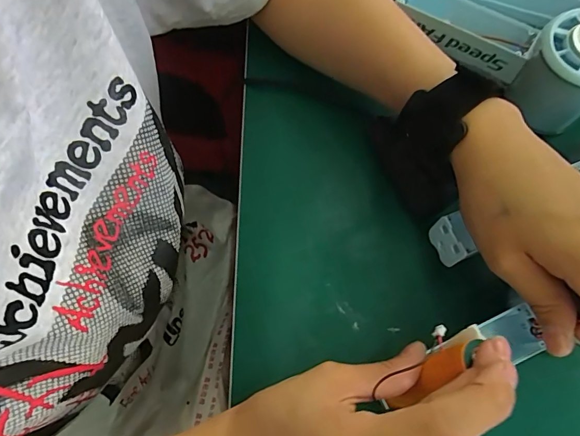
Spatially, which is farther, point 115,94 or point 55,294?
point 115,94

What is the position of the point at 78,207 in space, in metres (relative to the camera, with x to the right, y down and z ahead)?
(-0.104, -0.005, 0.200)

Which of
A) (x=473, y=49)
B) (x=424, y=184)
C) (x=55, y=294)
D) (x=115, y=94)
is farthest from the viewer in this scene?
(x=473, y=49)

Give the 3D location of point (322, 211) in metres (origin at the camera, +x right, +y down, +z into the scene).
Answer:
(0.023, -0.004, 0.289)

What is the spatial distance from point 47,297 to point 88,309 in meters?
0.021

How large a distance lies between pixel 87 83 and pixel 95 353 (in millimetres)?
132

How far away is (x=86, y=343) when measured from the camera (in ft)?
0.638

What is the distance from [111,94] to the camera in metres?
0.197

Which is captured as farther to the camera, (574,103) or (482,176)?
(574,103)

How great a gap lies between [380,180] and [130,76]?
0.545 feet

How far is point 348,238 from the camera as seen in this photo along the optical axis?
0.280 m

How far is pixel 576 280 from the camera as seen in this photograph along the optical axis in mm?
176

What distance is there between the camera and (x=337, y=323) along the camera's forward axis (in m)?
0.260

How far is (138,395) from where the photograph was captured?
0.388m

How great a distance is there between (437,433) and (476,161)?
12.8cm

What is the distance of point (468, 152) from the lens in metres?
0.209

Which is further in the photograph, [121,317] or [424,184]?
[424,184]

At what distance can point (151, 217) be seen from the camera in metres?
0.231

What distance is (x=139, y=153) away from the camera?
21.6cm

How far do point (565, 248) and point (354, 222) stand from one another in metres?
0.128

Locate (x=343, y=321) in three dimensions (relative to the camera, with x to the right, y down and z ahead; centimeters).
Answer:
(3.4, 6.7, 26.0)

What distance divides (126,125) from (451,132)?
16.6cm

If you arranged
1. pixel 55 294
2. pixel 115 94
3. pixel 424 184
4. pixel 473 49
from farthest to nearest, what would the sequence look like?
1. pixel 473 49
2. pixel 424 184
3. pixel 115 94
4. pixel 55 294
